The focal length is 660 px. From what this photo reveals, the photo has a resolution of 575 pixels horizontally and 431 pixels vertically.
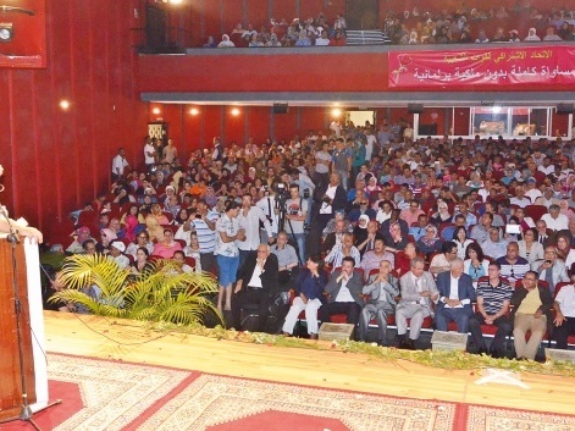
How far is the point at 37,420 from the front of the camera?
3.97 m

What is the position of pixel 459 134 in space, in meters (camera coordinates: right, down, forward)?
(4.89, -2.29, 18.69)

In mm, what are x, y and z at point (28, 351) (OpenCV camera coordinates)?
(-1441, 755, 3718)

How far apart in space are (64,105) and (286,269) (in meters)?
5.90

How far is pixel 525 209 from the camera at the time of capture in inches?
368

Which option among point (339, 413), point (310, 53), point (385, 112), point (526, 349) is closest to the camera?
point (339, 413)

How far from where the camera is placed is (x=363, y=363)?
16.1ft

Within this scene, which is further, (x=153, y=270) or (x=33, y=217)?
(x=33, y=217)

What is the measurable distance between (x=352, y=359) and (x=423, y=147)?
935cm

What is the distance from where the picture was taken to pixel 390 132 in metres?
16.6

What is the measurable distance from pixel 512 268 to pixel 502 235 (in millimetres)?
1095

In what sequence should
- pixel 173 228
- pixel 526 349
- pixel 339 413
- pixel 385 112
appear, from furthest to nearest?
1. pixel 385 112
2. pixel 173 228
3. pixel 526 349
4. pixel 339 413

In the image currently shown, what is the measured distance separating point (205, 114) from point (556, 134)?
368 inches

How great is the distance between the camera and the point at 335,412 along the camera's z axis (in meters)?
4.12

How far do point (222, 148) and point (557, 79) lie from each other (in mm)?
7831

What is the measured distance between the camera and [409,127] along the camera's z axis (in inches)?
708

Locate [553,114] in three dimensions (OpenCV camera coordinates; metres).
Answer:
(7.14, -2.72, 17.61)

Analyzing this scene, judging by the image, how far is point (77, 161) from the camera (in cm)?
1205

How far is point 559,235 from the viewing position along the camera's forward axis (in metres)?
7.69

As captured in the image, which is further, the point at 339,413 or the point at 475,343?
the point at 475,343

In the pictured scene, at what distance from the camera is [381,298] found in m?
7.10

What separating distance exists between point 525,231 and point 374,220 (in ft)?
6.25

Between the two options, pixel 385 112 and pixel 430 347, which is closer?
pixel 430 347
